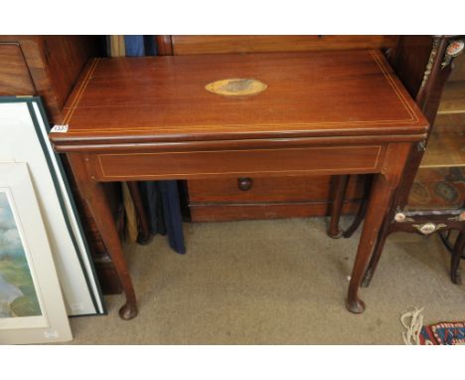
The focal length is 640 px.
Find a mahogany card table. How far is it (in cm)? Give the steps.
Position in the image: (237, 127)
Edges: (50, 133), (425, 124)
Span in pixels = √((425 − 50)² + (133 − 124)²) = 375 px
Real span ≈ 88.9 cm
Depth = focal length × real span / span in pixels = 640 × 88.9 / 375 = 151.7 cm
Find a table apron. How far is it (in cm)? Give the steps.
Position in the image: (235, 162)
Edges: (86, 165), (382, 159)
Span in pixels = √((382 − 86)² + (165 − 159)²) = 296 px
Real span ≈ 69.5 cm
Depth = focal length × real span / span in pixels = 640 × 69.5 / 296 = 150.3 cm
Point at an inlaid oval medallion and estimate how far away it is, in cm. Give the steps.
Position in the image: (236, 87)
Edges: (205, 88), (266, 87)
Span in pixels = √((266 − 205)² + (88 − 87)²) = 61 px
Real span ≈ 15.4 cm
Depth = focal length × real span / span in pixels = 640 × 15.4 / 61 = 161.6 cm
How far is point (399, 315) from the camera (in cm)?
190.1
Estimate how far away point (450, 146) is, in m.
1.79
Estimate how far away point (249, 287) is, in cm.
199.5
